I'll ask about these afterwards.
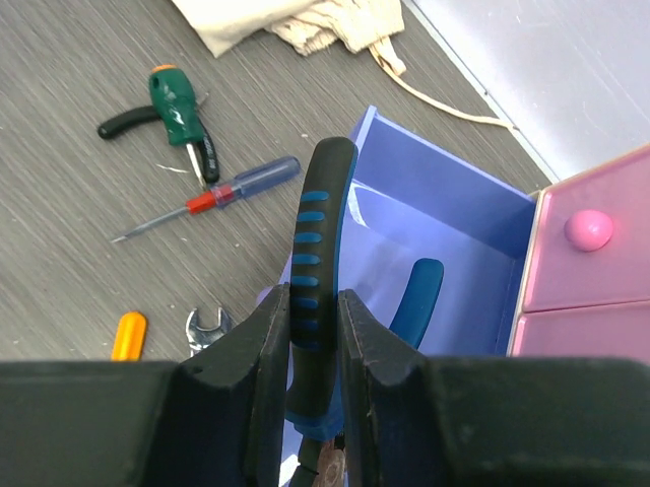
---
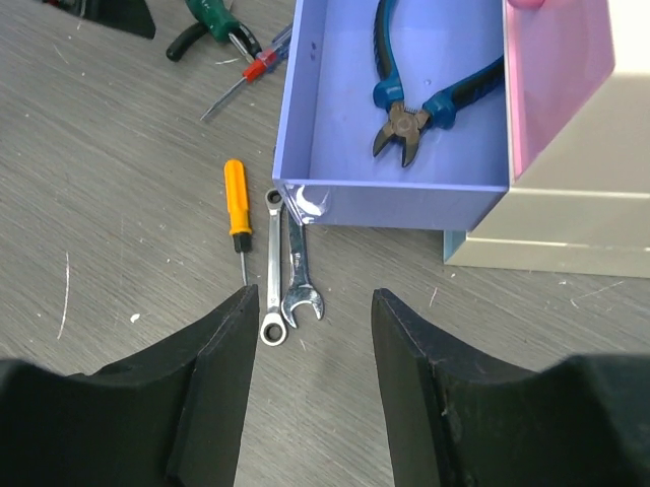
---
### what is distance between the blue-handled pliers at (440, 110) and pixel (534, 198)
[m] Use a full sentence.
The 3D distance between the blue-handled pliers at (440, 110) and pixel (534, 198) comes to 0.097 metres.

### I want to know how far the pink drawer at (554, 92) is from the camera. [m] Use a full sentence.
The range from the camera to the pink drawer at (554, 92) is 0.141 metres.

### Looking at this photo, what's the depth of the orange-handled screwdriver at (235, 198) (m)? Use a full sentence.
The distance from the camera to the orange-handled screwdriver at (235, 198) is 0.351 metres.

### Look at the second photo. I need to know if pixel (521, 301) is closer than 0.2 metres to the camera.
no

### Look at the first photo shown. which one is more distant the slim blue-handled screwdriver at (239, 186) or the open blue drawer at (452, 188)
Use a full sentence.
Out of the slim blue-handled screwdriver at (239, 186) and the open blue drawer at (452, 188), the one further from the camera is the slim blue-handled screwdriver.

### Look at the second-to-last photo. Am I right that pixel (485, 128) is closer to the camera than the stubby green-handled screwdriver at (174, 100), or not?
no

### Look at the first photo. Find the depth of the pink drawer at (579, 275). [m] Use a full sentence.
The camera is separated from the pink drawer at (579, 275) by 0.183 metres.

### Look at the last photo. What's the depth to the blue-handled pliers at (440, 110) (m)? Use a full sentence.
From the lens, the blue-handled pliers at (440, 110) is about 0.254 metres away.

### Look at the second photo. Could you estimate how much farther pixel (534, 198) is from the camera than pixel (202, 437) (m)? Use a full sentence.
Depth-wise, pixel (534, 198) exceeds pixel (202, 437) by 0.105 metres.

